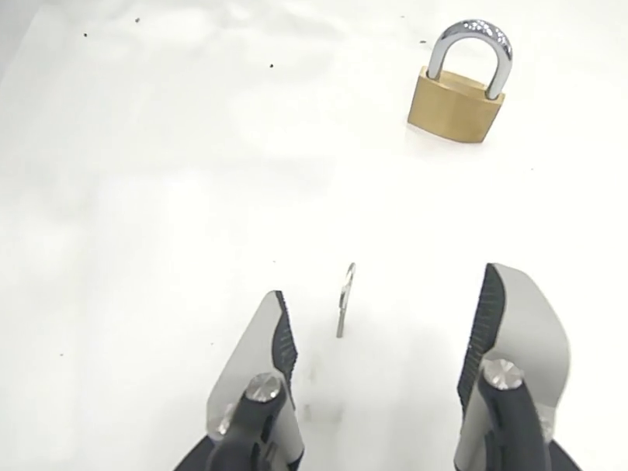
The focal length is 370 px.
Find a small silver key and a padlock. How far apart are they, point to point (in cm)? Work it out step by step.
Small silver key: at (344, 296), depth ≈ 17.1 cm
Padlock: at (456, 102), depth ≈ 19.1 cm
Offset across the image ≈ 11.6 cm
Depth offset = 19.1 - 17.1 = 2.0 cm
Straight-line distance = sqrt(offset across the image^2 + depth offset^2) = sqrt(11.6^2 + 2.0^2) = 11.8 cm
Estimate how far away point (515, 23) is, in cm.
24.6
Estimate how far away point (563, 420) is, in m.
0.161
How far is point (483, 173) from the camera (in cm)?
20.2
